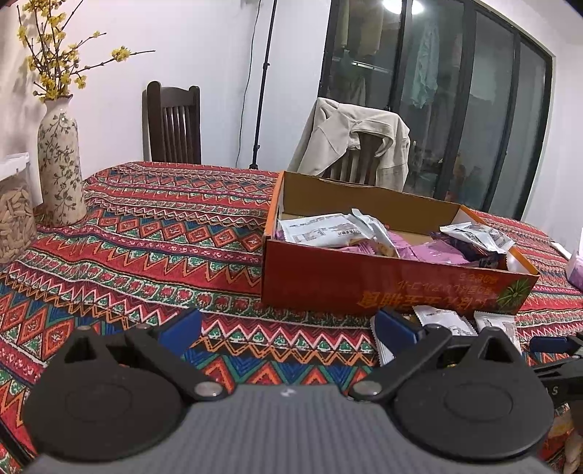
camera-to-surface at (324,32) minus camera-to-surface at (211,210)? about 1.050m
Give the depth of the surface at (145,230) relative to the camera. about 0.331m
Depth reading at the surface at (303,414)? about 0.051m
I want to know how far the surface at (334,14) is from the camera. about 1.425m
Does the surface at (91,83) or the surface at (342,24) sit farther from the camera? the surface at (342,24)
